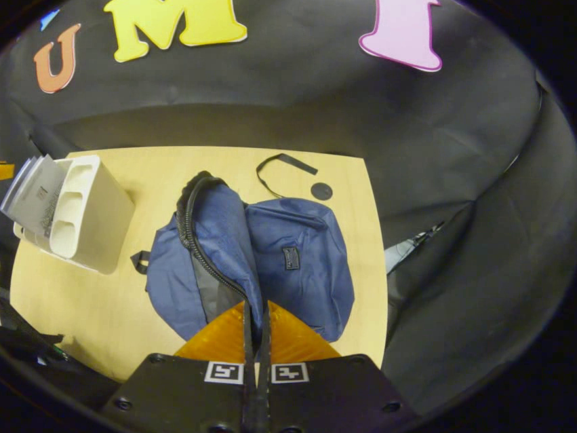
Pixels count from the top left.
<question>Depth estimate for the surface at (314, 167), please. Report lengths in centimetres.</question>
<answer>59.0 centimetres</answer>
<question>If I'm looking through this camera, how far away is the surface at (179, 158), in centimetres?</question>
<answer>56.6 centimetres</answer>
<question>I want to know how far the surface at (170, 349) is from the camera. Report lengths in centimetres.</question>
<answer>31.6 centimetres</answer>
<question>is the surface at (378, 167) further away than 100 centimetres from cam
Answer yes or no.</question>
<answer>No</answer>
